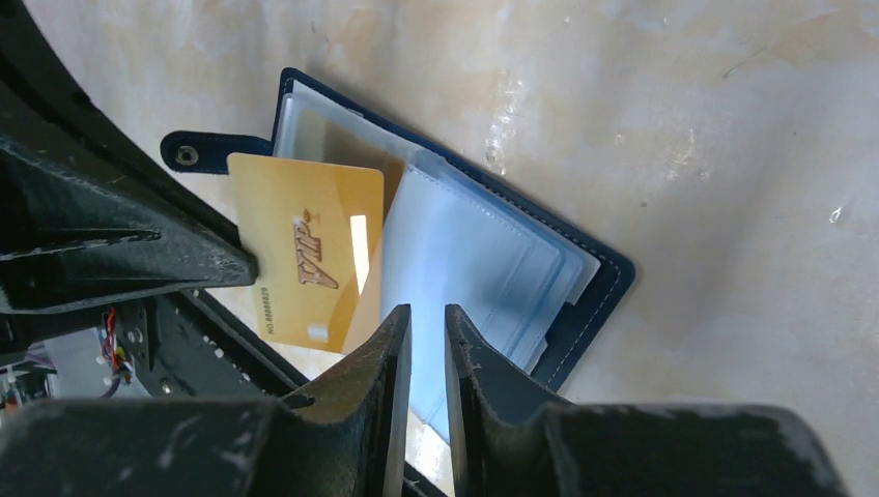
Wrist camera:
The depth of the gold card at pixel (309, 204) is 15.6 centimeters.
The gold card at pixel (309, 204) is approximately 4.9 centimeters in width.
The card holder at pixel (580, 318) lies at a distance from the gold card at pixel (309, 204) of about 9.8 centimeters.
